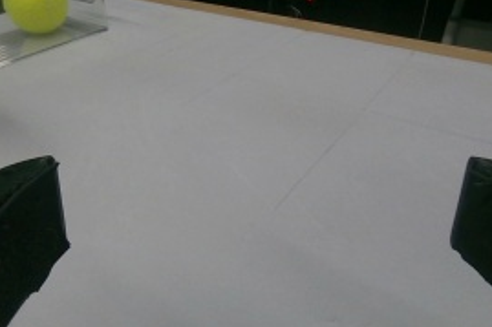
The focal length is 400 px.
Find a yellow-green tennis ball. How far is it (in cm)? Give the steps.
Pixel: (35, 0)
Edge pixels: (2, 1), (66, 1)
Span in pixels = 66 - 2 = 64 px
Actual span ≈ 6.3 cm
Distance from the camera = focal length × actual span / span in pixels = 400 × 6.3 / 64 = 39.4 cm
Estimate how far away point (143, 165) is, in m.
0.249
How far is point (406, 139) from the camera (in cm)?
26.8
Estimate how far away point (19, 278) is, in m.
0.072
